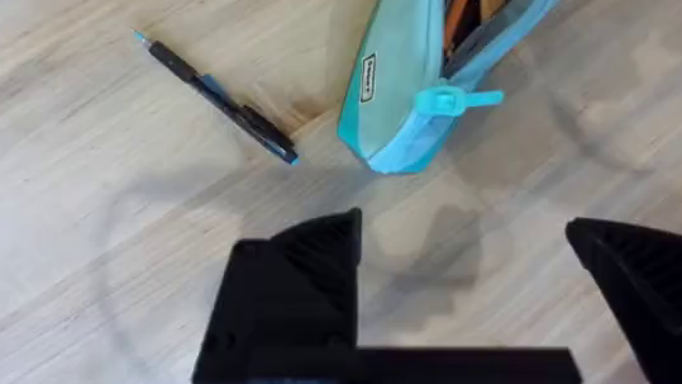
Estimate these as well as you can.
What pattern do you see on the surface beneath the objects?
It has a light wood grain with diagonal streaks.

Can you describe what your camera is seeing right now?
A black pen with blue accents and an open teal pouch lie on a light wooden surface, with my black gripper fingers in the foreground.

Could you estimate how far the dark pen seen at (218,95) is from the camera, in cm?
33.9

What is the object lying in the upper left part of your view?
A black and blue pen

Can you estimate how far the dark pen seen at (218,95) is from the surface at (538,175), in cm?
26.9

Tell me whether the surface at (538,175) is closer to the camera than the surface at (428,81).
Nope.

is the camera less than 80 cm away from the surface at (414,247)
Yep.

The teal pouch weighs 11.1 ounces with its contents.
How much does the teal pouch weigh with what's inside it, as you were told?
The teal pouch weighs 11.1 ounces with its contents.

